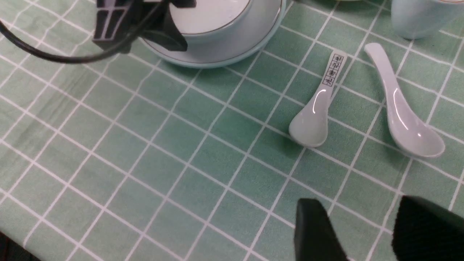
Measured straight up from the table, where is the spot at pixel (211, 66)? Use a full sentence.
Measured up from the table, the spot at pixel (211, 66) is at 1.9 cm.
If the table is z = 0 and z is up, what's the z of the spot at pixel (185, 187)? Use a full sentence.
Relative to the table, the height of the spot at pixel (185, 187) is 0.0 cm.
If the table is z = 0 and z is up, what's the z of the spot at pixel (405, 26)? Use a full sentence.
Relative to the table, the height of the spot at pixel (405, 26) is 2.4 cm.
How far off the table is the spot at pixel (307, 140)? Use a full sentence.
Relative to the table, the height of the spot at pixel (307, 140) is 2.5 cm.
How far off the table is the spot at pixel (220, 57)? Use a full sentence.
Measured up from the table, the spot at pixel (220, 57) is at 2.1 cm.
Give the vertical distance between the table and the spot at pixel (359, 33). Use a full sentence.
Measured up from the table, the spot at pixel (359, 33) is at 0.0 cm.
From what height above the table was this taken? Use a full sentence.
The lens's height over the table is 32.7 cm.
